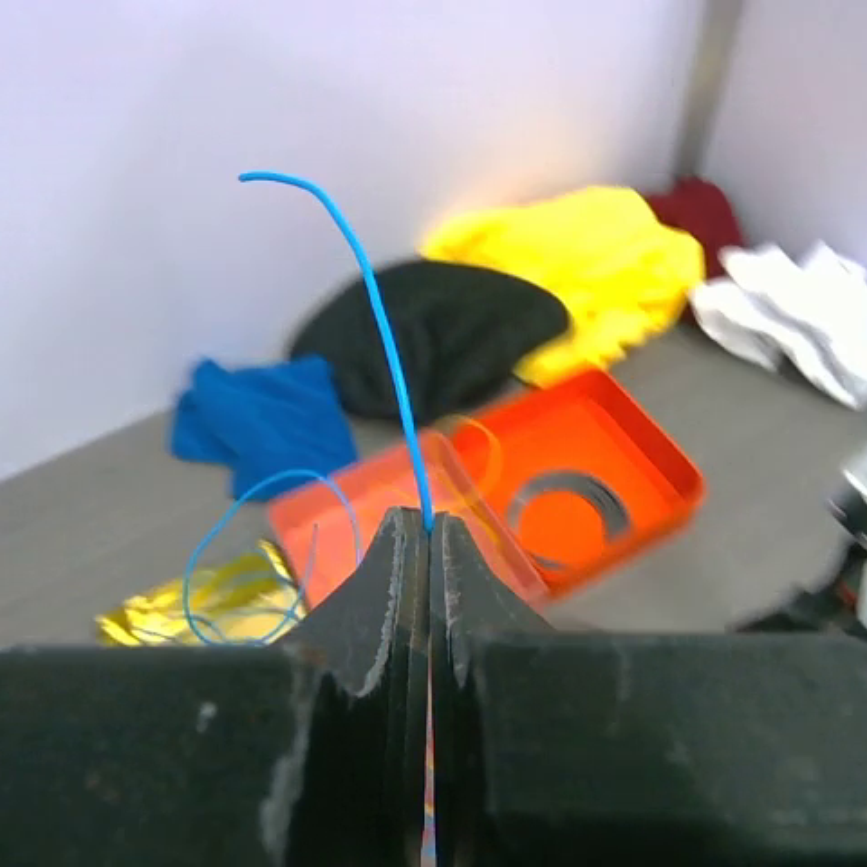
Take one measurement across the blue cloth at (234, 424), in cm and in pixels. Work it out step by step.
Real size: about 18.5 cm
Edge pixels: (170, 440), (336, 400)
Size in the image = sqrt((336 - 170)^2 + (440 - 400)^2) = 171 px
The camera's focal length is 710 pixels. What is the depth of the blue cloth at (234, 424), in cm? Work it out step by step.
Distance from the camera = focal length * real size / size in the image = 710 * 18.5 / 171 = 76.8 cm
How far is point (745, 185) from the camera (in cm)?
88.2
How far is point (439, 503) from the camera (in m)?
0.714
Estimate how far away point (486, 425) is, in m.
0.724
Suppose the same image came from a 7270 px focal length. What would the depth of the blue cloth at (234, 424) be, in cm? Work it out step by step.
Distance from the camera = focal length * real size / size in the image = 7270 * 18.5 / 171 = 786.5 cm
